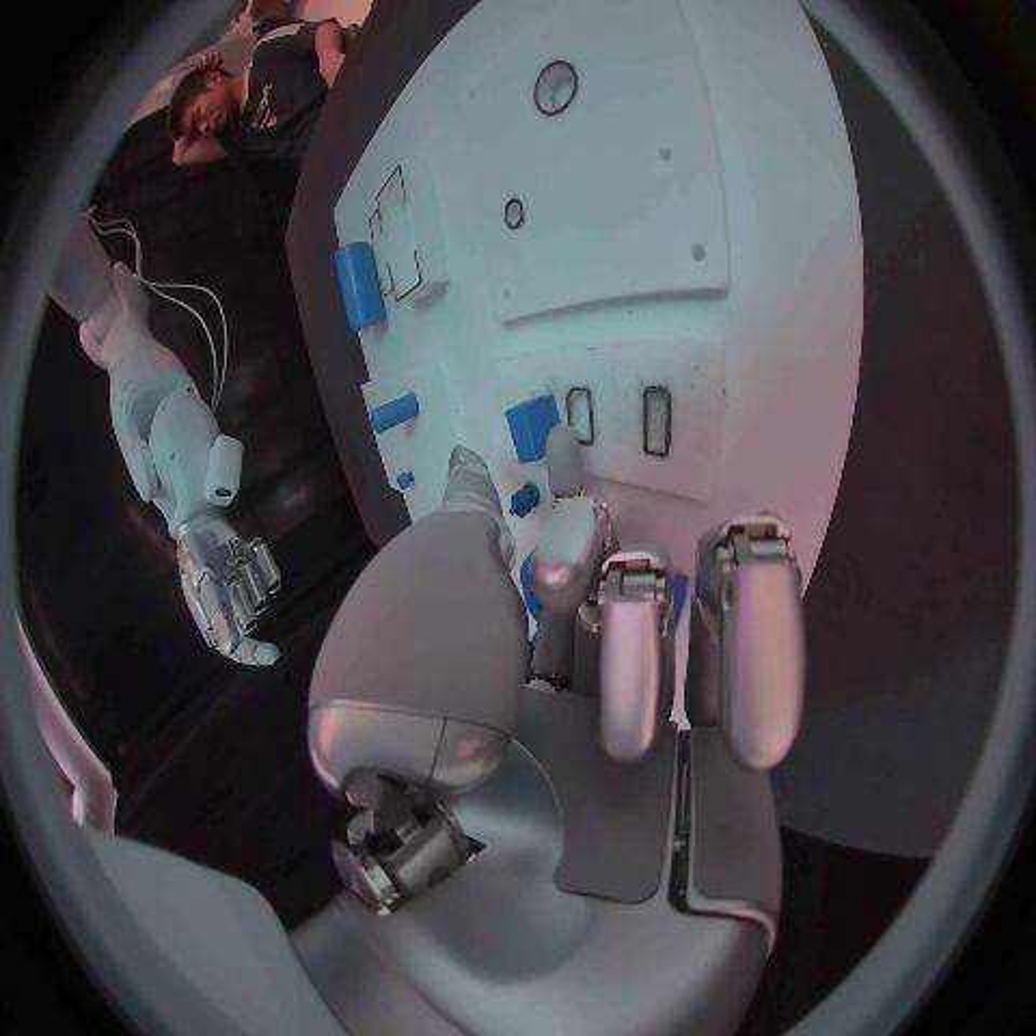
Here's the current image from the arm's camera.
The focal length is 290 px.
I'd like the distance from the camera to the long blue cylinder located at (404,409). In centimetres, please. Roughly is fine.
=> 22 cm
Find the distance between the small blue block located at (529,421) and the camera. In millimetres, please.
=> 132 mm
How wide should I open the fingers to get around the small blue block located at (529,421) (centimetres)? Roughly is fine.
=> 2 cm
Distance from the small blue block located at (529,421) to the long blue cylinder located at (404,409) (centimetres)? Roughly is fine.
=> 14 cm
